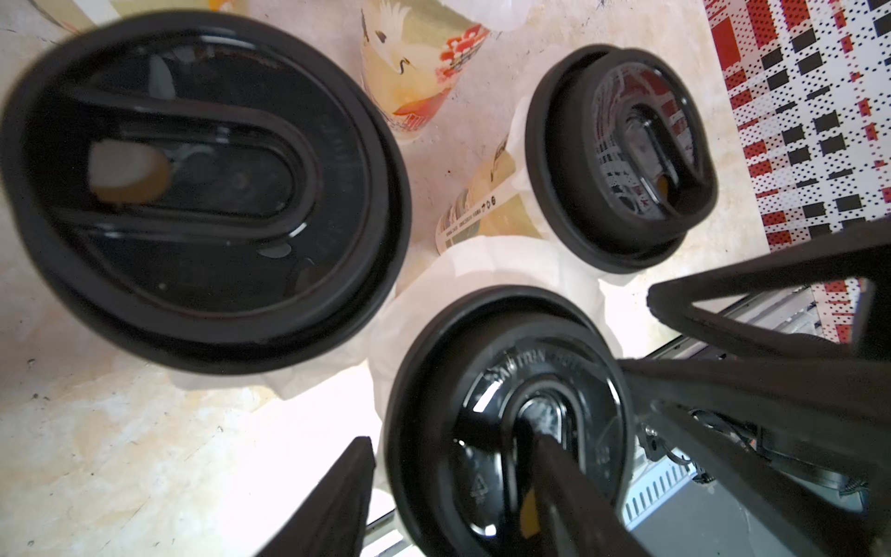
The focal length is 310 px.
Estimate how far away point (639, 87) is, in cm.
12.2
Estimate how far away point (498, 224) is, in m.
0.168
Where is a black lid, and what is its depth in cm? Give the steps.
Pixel: (617, 149)
Endpoints: (573, 53), (662, 260)
Size in the image = √((662 - 573)² + (260 - 53)²) = 225 px
Real size ≈ 8.7 cm
Distance = focal length · real size / size in the image = 310 · 8.7 / 225 = 12.0 cm
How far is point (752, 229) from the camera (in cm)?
45.8
